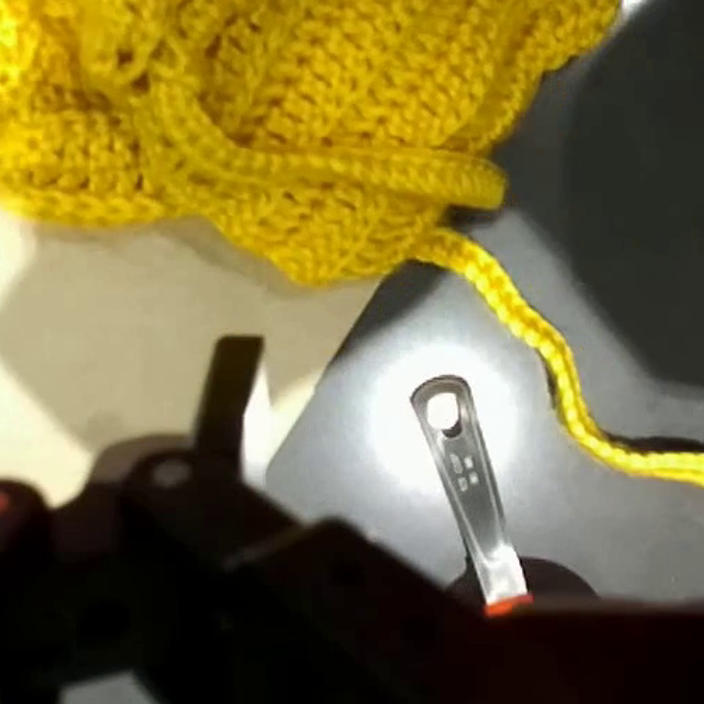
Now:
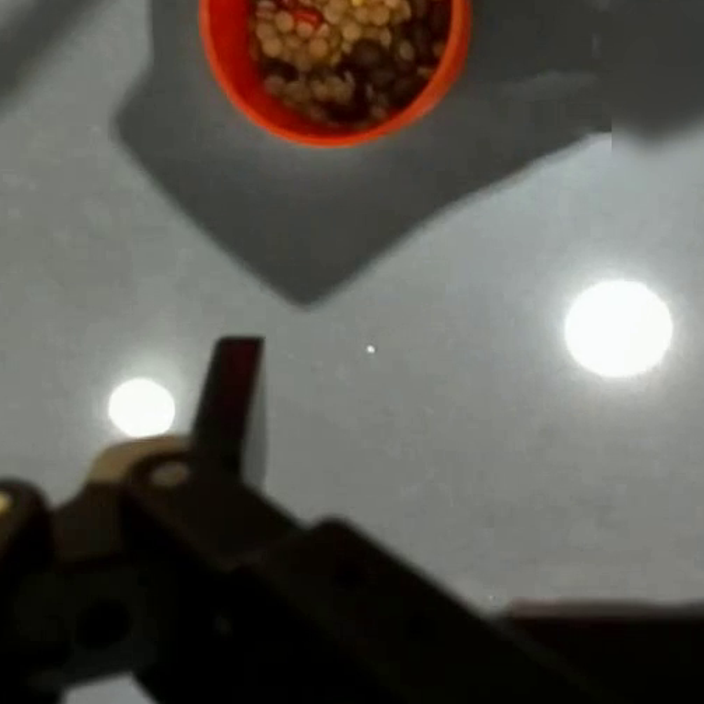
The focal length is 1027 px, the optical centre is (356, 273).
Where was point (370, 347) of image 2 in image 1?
out of view
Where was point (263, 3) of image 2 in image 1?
hidden
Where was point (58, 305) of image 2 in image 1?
out of view
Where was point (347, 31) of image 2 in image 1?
out of view
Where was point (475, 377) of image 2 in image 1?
out of view
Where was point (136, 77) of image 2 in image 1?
hidden
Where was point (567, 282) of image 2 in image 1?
out of view
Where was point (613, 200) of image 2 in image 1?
out of view
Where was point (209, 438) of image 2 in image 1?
on the gripper
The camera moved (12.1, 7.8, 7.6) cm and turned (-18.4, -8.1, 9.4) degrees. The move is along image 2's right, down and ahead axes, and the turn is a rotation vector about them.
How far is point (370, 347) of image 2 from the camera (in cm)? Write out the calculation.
Same point in image 1: out of view, so can't triangulate
Depth by eye ≈ 31.1 cm
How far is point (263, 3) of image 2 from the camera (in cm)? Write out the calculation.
Same point in image 1: hidden, so can't triangulate
Depth by eye ≈ 26.1 cm
